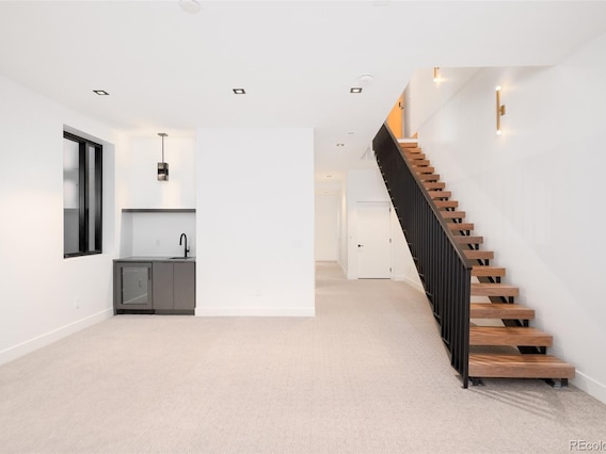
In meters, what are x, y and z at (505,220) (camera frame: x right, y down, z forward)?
(2.37, -0.08, 4.18)

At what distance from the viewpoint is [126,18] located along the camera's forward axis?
2553 millimetres

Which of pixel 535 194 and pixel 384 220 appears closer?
pixel 535 194

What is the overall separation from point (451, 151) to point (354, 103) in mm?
2243

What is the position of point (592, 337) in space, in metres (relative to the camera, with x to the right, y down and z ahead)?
(2.38, 0.91, 2.94)

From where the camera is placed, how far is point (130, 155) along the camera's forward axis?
5982 mm

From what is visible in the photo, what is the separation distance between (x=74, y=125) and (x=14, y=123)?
3.08 feet

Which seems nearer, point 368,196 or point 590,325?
point 590,325

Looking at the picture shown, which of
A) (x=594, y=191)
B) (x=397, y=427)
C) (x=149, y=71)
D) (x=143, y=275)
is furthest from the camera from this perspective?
(x=143, y=275)

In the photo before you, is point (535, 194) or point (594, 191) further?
point (535, 194)

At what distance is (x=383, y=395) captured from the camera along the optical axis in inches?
113

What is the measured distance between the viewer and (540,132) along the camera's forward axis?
3552mm

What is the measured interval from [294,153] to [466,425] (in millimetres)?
4069

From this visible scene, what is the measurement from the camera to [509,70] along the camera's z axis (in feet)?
13.5

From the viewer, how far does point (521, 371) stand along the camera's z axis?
3021mm

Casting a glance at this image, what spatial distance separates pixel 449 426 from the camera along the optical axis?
7.98 ft

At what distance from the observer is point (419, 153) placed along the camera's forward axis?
710cm

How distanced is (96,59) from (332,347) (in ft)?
12.3

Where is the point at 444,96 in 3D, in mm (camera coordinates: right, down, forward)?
(2433, -2251, 6125)

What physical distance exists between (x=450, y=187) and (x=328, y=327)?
302 centimetres

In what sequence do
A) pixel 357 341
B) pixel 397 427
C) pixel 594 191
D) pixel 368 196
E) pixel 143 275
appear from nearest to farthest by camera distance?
1. pixel 397 427
2. pixel 594 191
3. pixel 357 341
4. pixel 143 275
5. pixel 368 196

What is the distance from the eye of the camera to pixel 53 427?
93.6 inches

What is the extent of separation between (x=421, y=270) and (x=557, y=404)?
193cm
